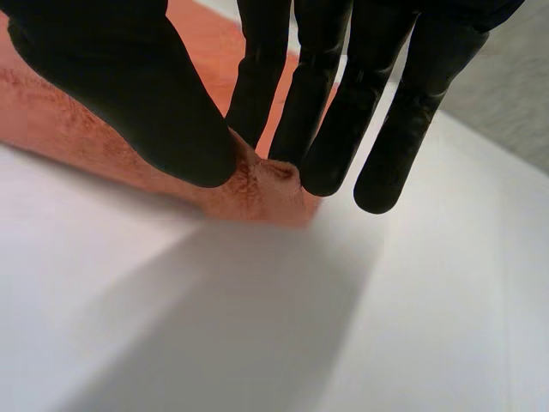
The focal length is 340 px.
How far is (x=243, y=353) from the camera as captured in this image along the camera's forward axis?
183 mm

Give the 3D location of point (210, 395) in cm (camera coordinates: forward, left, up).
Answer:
(16.6, 3.0, -9.5)

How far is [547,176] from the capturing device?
0.541m

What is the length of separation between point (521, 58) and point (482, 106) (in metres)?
0.081

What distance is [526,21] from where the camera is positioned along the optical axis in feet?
1.580

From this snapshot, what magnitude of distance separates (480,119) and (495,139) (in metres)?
0.041

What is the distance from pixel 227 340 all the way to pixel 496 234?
0.928ft

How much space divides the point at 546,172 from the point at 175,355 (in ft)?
2.066

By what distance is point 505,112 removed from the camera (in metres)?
0.536

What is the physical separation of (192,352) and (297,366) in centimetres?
5.9

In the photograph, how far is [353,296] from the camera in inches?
9.02

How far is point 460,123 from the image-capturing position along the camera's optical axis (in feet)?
1.852

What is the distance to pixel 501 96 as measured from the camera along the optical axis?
1.740 ft

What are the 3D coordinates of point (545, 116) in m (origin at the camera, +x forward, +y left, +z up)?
(0.513, -0.420, 0.133)

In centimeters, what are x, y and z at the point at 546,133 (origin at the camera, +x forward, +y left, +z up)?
(52.0, -42.8, 10.8)

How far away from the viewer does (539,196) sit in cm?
42.3

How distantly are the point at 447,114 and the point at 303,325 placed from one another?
1.704ft

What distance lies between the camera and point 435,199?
329 mm
